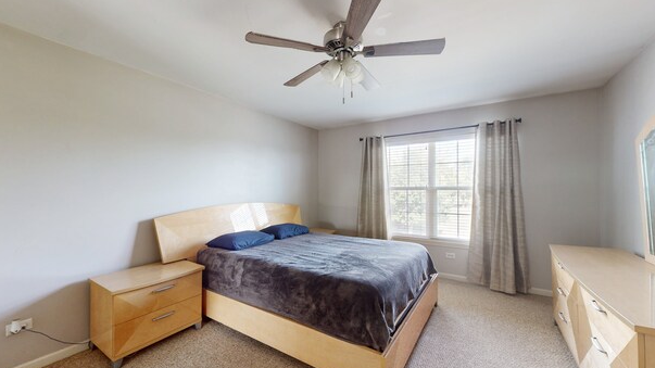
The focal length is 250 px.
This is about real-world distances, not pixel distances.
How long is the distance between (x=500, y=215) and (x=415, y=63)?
7.35 feet

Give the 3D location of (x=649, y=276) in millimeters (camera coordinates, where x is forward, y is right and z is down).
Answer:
(1620, 2107, 607)

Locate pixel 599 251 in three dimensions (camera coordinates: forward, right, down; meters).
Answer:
(2.29, 2.51, 0.63)

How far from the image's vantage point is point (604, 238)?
9.12ft

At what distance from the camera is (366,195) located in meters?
4.21

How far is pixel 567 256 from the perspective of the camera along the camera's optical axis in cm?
213

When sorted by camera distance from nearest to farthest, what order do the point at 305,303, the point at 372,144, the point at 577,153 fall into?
the point at 305,303, the point at 577,153, the point at 372,144

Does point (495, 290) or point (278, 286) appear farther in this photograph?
point (495, 290)

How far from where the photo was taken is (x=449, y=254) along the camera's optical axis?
3607mm

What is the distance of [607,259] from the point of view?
200cm

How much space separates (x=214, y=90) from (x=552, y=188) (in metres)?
4.26

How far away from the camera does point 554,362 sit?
1866 millimetres

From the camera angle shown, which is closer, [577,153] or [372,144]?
[577,153]

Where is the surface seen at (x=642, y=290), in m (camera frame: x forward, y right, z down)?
(1.41, 1.79, 0.61)

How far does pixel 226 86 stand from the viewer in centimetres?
280

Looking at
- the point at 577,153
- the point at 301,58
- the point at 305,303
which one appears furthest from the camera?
the point at 577,153

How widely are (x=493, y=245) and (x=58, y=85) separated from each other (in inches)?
187

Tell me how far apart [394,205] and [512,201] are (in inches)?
61.9

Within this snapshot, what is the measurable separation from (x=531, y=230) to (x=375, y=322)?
2.81 metres

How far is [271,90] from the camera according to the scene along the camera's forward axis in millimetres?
2923

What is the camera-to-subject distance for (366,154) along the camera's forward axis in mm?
4243

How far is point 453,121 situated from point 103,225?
4.27 m

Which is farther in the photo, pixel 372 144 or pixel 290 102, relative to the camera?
pixel 372 144
